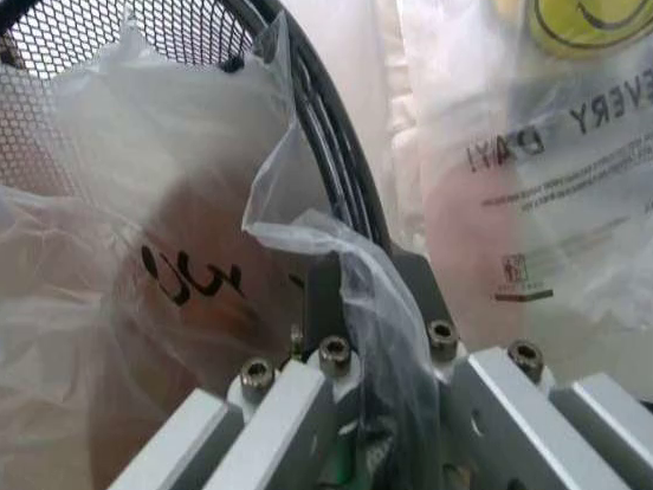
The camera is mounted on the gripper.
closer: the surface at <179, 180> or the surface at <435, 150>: the surface at <179, 180>
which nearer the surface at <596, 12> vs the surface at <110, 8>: the surface at <110, 8>
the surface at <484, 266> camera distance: 11 in
